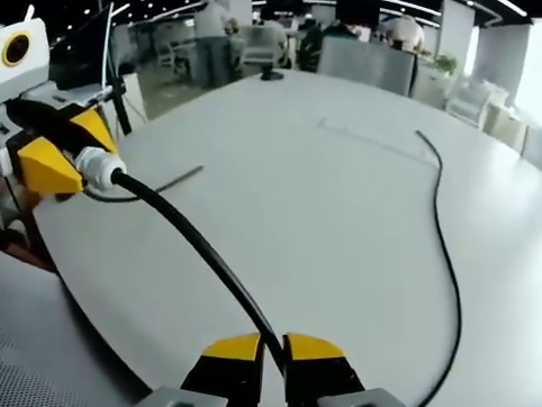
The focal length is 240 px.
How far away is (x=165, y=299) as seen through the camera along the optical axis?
226 millimetres

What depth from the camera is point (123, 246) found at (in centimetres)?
27.7

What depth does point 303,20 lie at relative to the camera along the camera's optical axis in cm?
288.6

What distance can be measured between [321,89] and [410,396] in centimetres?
89.8

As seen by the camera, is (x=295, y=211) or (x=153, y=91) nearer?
(x=295, y=211)

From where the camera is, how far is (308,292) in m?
0.24

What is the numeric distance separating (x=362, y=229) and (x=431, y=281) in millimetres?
118

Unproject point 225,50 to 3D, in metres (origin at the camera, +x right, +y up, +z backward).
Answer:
(-0.602, 2.118, -2.732)

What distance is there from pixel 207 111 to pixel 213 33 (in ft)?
9.35

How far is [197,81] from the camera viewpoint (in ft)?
10.21

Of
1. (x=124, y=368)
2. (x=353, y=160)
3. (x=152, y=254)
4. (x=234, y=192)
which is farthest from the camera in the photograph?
(x=353, y=160)

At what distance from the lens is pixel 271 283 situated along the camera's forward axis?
245 mm

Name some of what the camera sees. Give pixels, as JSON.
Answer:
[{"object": "black cable", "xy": [198, 249]}]

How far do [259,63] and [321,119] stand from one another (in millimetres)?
2576

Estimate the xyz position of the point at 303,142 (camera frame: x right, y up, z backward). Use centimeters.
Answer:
(6.6, 12.6, -47.5)

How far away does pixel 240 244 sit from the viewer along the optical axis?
0.28 m

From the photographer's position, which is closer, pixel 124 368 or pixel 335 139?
pixel 124 368

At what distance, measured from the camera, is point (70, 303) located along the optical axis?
0.21 meters
